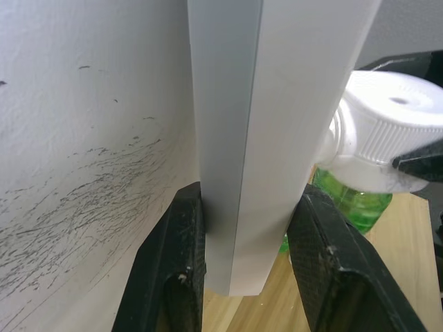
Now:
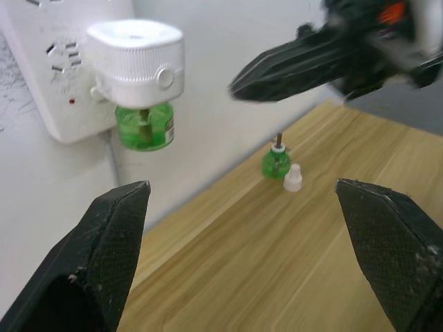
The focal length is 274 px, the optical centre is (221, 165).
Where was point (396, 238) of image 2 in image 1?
on the gripper
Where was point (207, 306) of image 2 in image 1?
out of view
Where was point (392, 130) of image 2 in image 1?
hidden
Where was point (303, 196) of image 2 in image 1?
hidden
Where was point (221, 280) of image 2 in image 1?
out of view
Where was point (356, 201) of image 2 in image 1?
on the gripper
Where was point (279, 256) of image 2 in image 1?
out of view
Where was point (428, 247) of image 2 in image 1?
on the gripper
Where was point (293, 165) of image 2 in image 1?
hidden
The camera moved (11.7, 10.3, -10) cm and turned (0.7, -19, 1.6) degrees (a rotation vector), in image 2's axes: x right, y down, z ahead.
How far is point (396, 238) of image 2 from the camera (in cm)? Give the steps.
Same point in image 1: it moves with the camera, so can't triangulate
Depth by eye ≈ 6.9 cm
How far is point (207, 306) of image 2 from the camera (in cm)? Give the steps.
Same point in image 1: out of view, so can't triangulate
Depth by eye ≈ 30.7 cm
